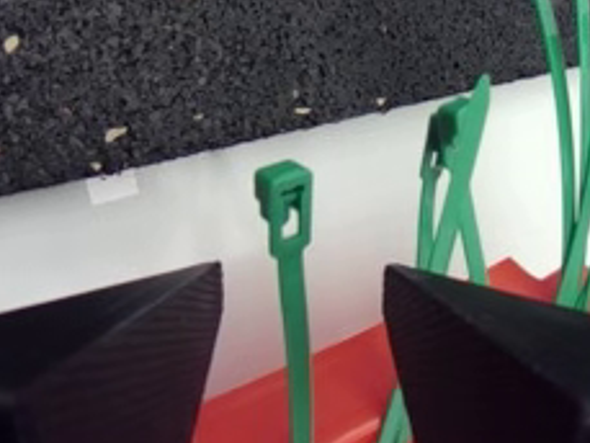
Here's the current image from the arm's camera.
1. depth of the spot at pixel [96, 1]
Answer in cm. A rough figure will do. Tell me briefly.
15 centimeters or so.
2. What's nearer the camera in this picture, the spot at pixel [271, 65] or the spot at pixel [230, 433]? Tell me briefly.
The spot at pixel [230, 433] sits closer.
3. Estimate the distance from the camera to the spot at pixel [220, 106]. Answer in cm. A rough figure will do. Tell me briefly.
Estimated at 17 centimeters.
